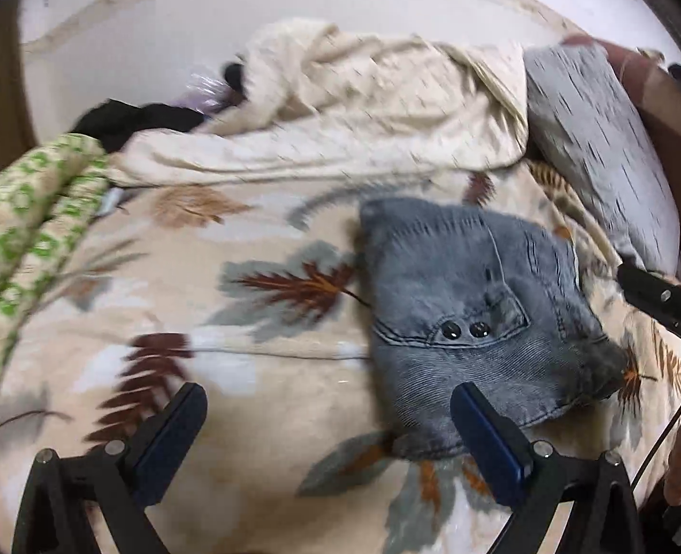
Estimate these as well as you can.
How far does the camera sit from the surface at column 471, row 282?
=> 21 centimeters
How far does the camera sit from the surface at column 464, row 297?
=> 21 centimeters
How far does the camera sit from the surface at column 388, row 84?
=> 48 centimeters
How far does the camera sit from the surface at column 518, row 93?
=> 45 centimeters
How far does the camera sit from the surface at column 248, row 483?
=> 13 centimeters
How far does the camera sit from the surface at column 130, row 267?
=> 26 centimeters
